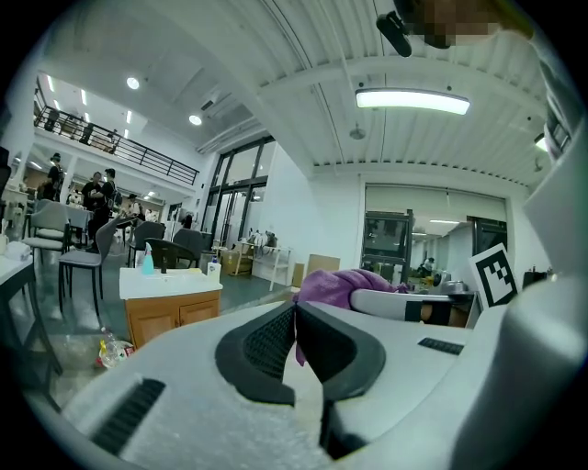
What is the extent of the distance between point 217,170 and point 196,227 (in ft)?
8.73

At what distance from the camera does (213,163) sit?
5.23m

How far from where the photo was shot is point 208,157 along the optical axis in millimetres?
5389

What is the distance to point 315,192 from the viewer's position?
9.723 ft

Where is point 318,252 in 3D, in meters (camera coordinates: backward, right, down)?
(-2.724, 0.490, 0.427)

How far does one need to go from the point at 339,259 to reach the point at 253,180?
139.87 inches

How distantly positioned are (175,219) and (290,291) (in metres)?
5.72

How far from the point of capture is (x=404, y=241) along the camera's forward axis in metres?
2.28

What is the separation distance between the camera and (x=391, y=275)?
7.577 feet

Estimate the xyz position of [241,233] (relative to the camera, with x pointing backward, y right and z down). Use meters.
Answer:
(-4.213, -1.661, 0.064)

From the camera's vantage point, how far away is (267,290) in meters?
2.27

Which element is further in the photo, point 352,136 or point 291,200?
point 291,200

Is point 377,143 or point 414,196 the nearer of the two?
point 377,143

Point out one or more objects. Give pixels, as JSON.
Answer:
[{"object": "cabinet", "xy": [169, 312]}]

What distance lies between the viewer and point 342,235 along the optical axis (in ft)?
8.50

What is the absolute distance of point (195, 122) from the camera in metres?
3.86

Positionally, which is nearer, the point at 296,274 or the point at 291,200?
the point at 296,274

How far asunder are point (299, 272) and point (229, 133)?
18.619 ft
